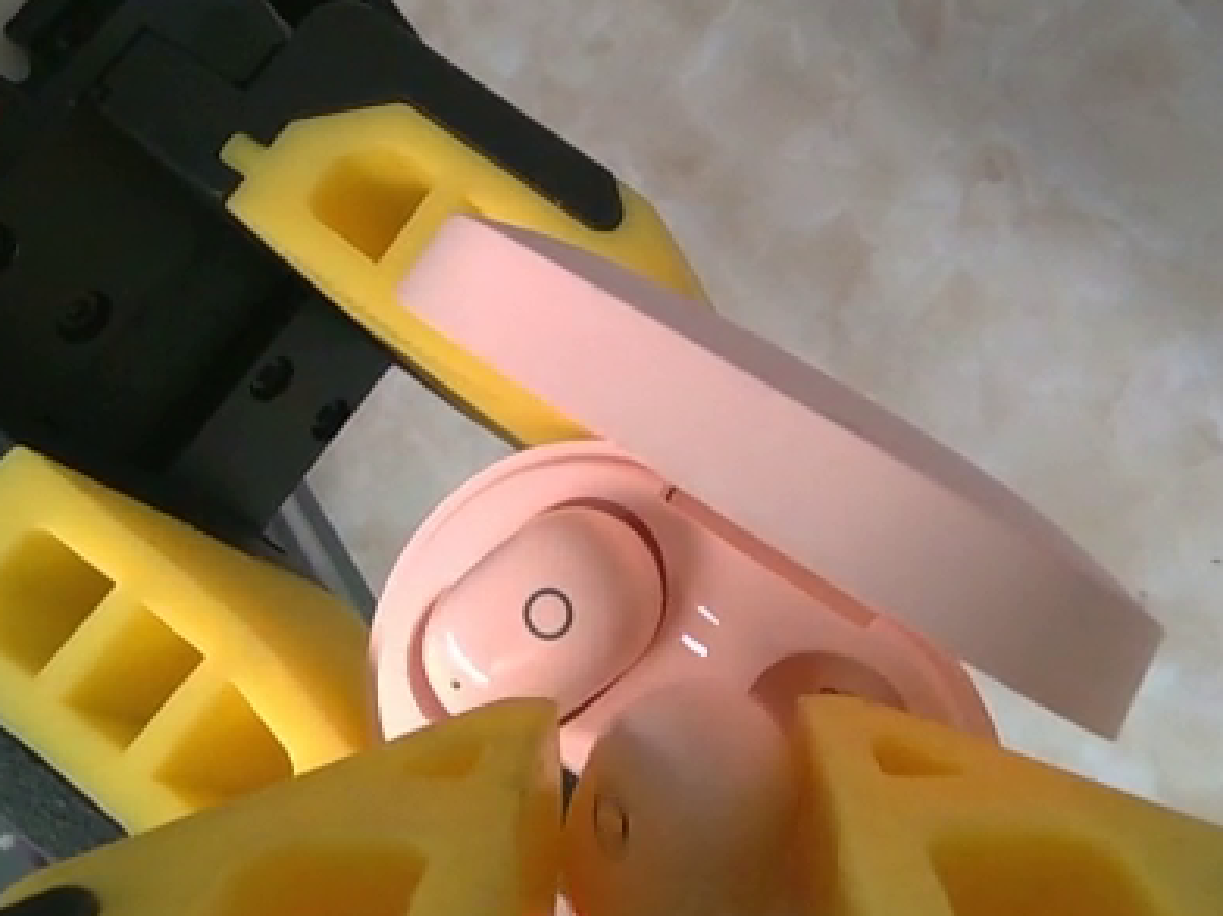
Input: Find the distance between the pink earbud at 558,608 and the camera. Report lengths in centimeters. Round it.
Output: I'd estimate 10 cm.
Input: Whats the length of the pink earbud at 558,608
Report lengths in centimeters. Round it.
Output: Best guess, 2 cm.
